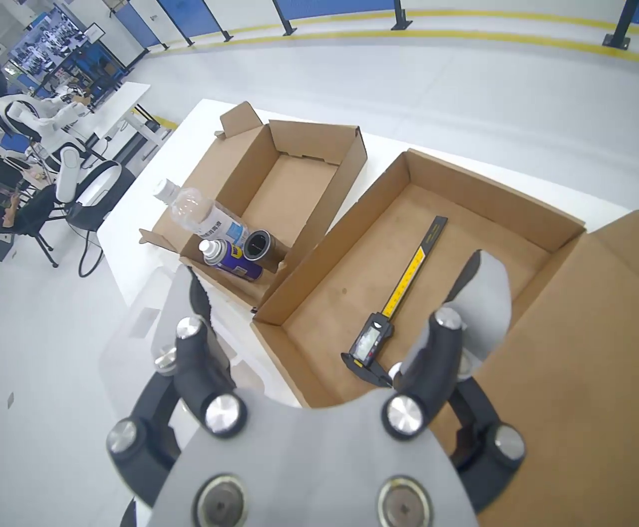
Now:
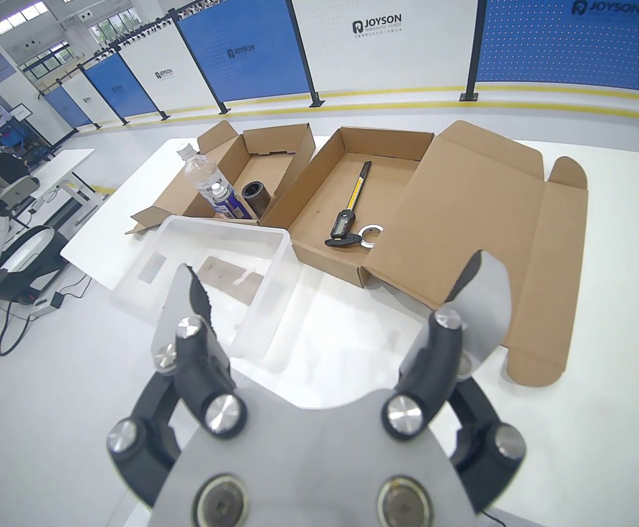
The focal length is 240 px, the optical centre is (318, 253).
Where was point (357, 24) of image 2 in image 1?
out of view
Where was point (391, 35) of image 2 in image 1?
out of view
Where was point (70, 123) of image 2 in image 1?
[141, 43]
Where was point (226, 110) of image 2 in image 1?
[292, 30]
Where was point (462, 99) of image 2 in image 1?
[606, 43]
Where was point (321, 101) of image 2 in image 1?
[408, 21]
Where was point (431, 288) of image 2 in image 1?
out of view
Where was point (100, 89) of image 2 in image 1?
[165, 6]
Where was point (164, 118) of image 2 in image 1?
[227, 39]
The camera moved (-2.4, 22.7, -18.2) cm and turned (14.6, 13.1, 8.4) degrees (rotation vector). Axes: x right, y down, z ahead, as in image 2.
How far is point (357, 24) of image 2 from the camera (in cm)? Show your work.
Match in image 1: out of view, so can't triangulate
Estimated depth ≈ 185.7 cm
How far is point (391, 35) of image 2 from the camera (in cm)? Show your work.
Match in image 1: out of view, so can't triangulate
Estimated depth ≈ 182.8 cm
